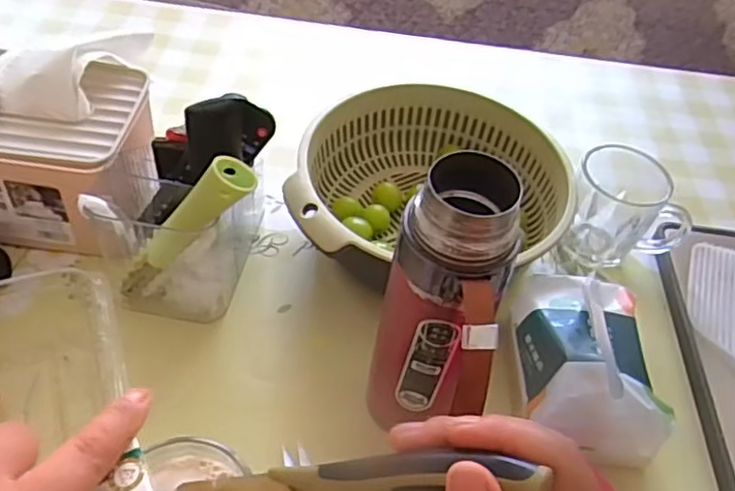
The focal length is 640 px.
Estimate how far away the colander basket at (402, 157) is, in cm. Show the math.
Endpoints: (282, 189), (575, 191)
Actual span ≈ 25.4 cm
Span in the image = √((575 − 282)² + (191 − 189)²) = 293 px
Depth = focal length × actual span / span in the image = 640 × 25.4 / 293 = 55.5 cm
